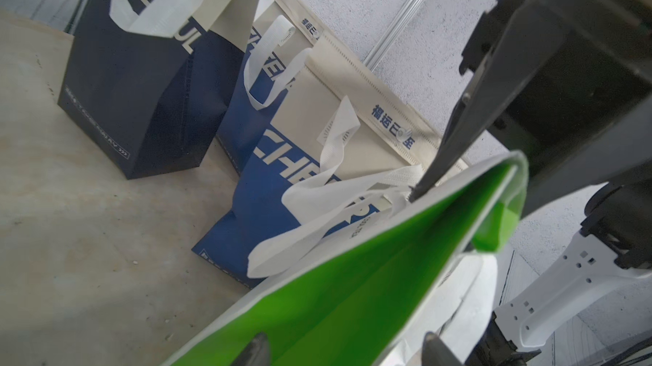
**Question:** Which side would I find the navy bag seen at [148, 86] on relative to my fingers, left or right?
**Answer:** Left.

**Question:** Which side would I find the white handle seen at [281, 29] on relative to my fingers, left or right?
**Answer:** Left.

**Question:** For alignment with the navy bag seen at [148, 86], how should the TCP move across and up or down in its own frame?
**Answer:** Left 177 millimetres, up 75 millimetres.

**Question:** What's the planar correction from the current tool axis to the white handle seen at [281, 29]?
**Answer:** Left 87 millimetres, up 139 millimetres.

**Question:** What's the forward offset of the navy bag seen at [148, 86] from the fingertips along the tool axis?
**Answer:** 184 millimetres.

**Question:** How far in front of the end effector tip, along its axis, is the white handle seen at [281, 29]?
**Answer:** 372 millimetres.

